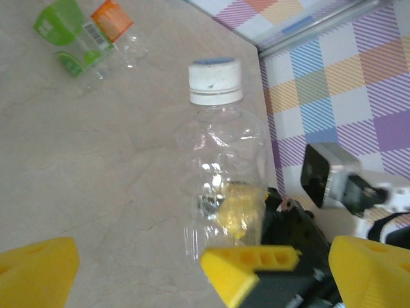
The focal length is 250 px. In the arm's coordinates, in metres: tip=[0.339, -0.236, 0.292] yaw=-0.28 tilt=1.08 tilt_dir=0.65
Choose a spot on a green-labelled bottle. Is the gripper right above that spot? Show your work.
Green-labelled bottle: at (61, 32)
Where the gripper would land: (12, 244)
Error right in the image ≈ -0.012 m (measured parallel to the ground, though from here the point appears right of the landing spot)
Error up in the image ≈ 0.234 m
Image right, in the arm's axes = (cos(yaw), sin(yaw)) = (cos(-0.28), sin(-0.28)) = (0.961, -0.276)
Image up, in the arm's axes = (-sin(yaw), cos(yaw)) = (0.276, 0.961)
Move = error right × image right + error up × image up = -0.012 × (0.961, -0.276) + 0.234 × (0.276, 0.961) = (0.053, 0.228) m
Target = tip + move = (0.339, -0.236) + (0.053, 0.228) = (0.392, -0.008) m
Length of the move = √(0.053² + 0.228²) = 0.234 m
Lined up (within 0.02 m)? 0.234 ≥ 0.02, so no
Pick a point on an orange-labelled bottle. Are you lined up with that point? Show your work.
Orange-labelled bottle: at (111, 19)
Where the gripper would land: (12, 244)
Error right in the image ≈ 0.039 m
Error up in the image ≈ 0.287 m
Image right, in the arm's axes = (cos(yaw), sin(yaw)) = (cos(-0.28), sin(-0.28)) = (0.961, -0.276)
Image up, in the arm's axes = (-sin(yaw), cos(yaw)) = (0.276, 0.961)
Move = error right × image right + error up × image up = 0.039 × (0.961, -0.276) + 0.287 × (0.276, 0.961) = (0.117, 0.265) m
Target = tip + move = (0.339, -0.236) + (0.117, 0.265) = (0.456, 0.029) m
Length of the move = √(0.117² + 0.265²) = 0.290 m
Lined up (within 0.02 m)? 0.290 ≥ 0.02, so no
